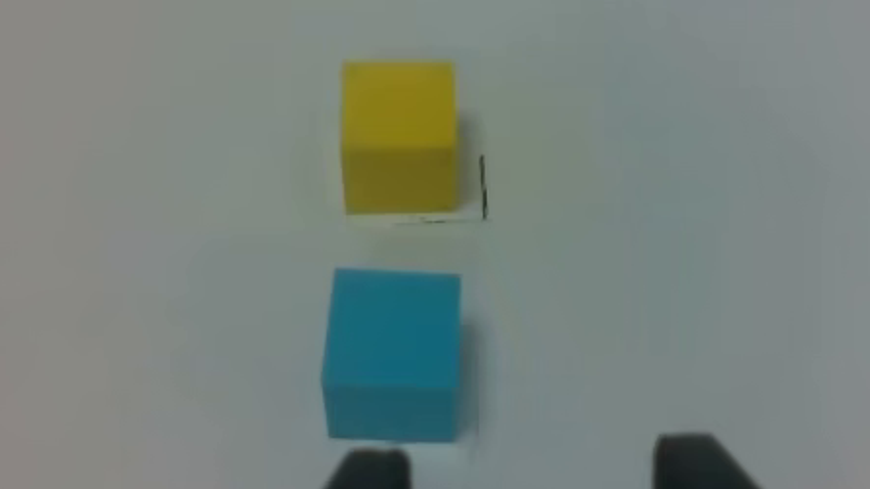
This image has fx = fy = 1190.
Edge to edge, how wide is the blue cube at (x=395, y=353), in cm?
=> about 4.2 centimeters
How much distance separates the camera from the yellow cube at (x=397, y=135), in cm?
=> about 41.3 centimeters
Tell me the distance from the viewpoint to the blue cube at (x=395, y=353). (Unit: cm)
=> about 36.4 centimeters
